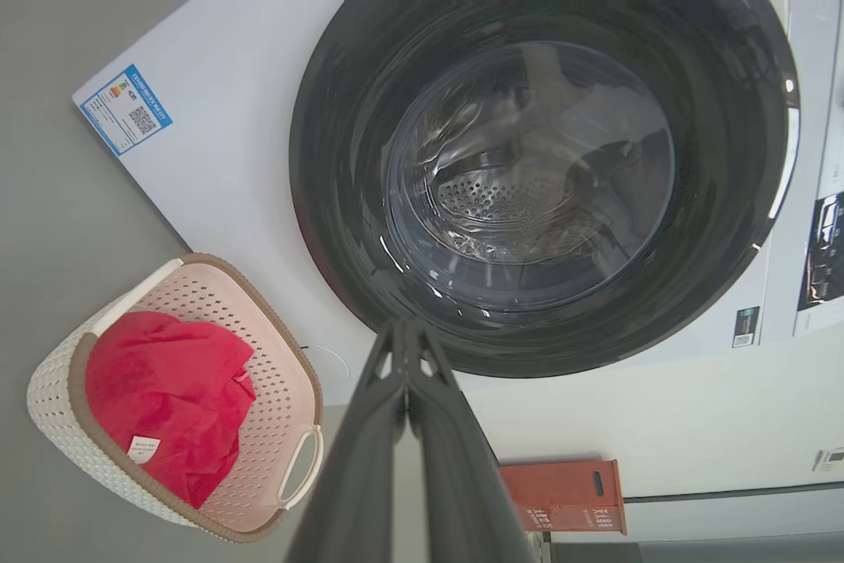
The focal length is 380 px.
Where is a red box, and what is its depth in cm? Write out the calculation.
Location: (563, 496)
Opposite edges: (562, 460), (563, 531)
Apparent size = √((563 - 562)² + (531 - 460)²) = 71 px
Actual size ≈ 29.2 cm
Distance from the camera = focal length × actual size / apparent size = 380 × 29.2 / 71 = 156.3 cm
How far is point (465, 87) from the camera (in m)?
0.371
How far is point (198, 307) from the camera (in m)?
0.493
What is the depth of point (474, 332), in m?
0.500
